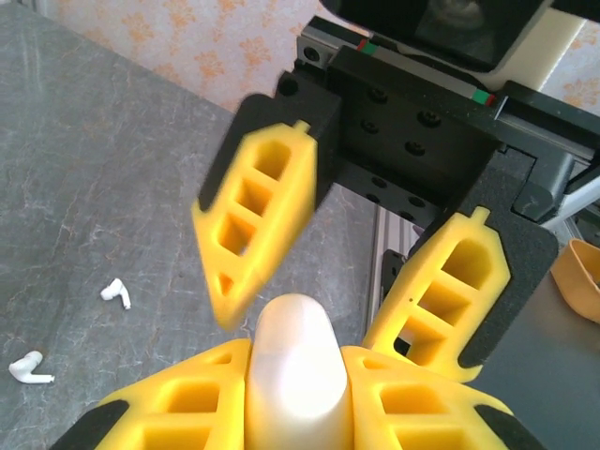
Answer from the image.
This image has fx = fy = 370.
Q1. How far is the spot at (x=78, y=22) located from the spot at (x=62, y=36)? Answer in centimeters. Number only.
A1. 9

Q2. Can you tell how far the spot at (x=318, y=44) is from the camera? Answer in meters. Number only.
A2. 0.12

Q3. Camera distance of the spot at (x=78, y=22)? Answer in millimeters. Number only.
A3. 674

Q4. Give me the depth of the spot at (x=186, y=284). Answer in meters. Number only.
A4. 0.41

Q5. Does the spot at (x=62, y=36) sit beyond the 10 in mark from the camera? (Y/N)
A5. Y

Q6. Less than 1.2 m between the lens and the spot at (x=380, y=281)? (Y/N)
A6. Y

